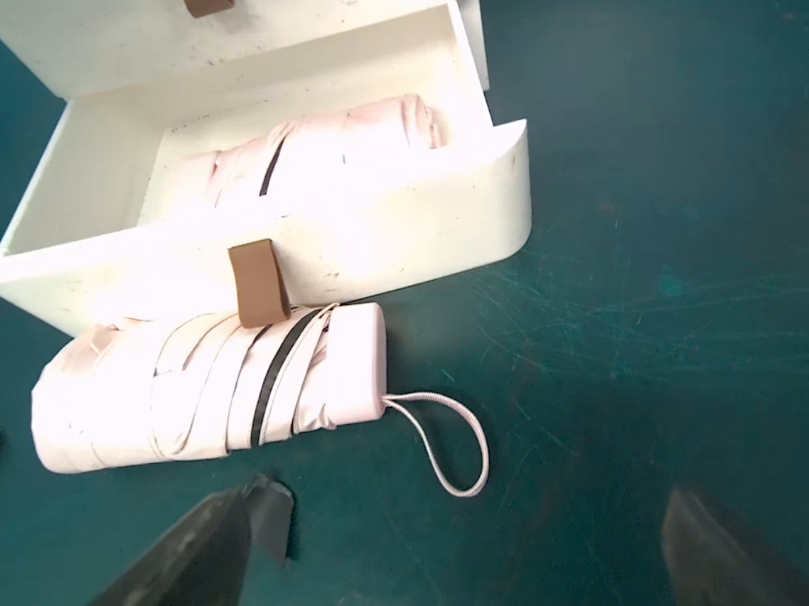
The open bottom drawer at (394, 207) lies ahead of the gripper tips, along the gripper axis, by 0.15 m.
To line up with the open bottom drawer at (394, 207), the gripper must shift left.
